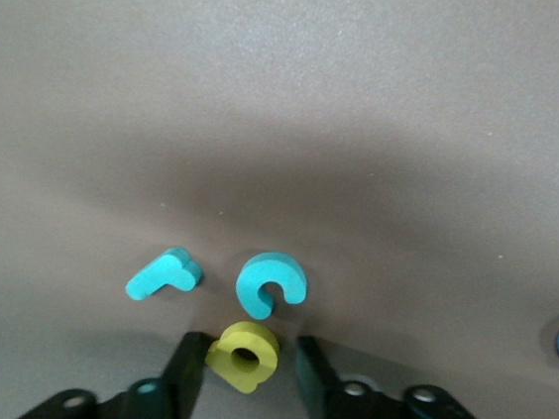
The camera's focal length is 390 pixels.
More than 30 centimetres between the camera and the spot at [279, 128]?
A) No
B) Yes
A

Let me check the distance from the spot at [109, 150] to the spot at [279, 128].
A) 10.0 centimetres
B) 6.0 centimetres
B

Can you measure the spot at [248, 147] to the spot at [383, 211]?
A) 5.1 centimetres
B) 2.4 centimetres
A

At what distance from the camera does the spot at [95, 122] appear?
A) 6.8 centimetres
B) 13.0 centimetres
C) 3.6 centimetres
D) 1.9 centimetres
B

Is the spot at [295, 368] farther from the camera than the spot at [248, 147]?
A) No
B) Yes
B

